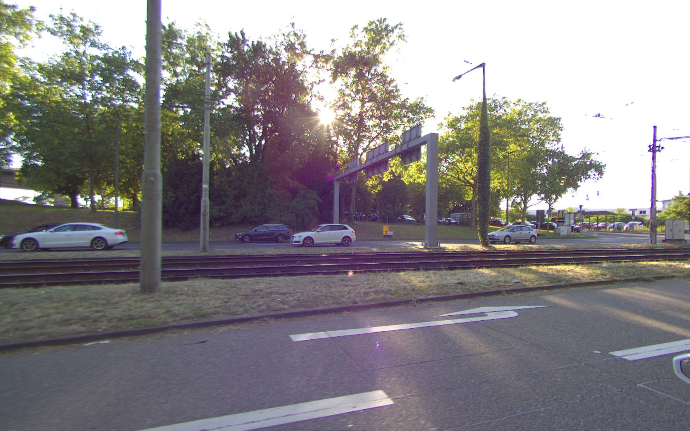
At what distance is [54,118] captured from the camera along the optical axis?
3271 centimetres

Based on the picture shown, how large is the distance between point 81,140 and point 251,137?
13.9 metres

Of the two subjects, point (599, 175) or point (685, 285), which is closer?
point (685, 285)

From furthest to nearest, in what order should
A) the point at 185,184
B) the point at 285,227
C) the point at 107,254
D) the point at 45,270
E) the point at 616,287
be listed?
the point at 185,184 > the point at 285,227 > the point at 107,254 > the point at 45,270 > the point at 616,287

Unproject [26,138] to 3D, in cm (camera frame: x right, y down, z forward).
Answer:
(-2628, -629, 2895)

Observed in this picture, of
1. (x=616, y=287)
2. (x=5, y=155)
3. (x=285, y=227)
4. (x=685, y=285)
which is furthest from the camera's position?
(x=5, y=155)

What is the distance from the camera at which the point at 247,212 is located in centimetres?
3369

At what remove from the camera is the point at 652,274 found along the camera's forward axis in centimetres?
950

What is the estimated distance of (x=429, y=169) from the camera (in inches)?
724

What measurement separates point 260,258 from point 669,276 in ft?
38.9

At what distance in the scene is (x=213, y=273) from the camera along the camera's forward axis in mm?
8272

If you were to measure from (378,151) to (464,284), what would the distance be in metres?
18.7

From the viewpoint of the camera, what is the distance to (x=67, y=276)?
24.5 feet

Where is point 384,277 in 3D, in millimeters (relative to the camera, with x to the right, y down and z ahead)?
(758, 1171, 7262)

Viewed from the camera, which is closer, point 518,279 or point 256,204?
point 518,279

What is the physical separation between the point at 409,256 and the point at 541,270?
17.5 ft

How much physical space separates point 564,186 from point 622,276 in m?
46.5

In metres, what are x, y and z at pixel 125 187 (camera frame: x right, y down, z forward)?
(-36.07, -4.75, 57.39)

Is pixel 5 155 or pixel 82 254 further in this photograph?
pixel 5 155

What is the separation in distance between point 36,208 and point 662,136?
49.7m

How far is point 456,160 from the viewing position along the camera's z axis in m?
48.4

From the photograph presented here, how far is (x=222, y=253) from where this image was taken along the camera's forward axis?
13.2 meters

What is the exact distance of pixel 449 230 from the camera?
40.6 metres
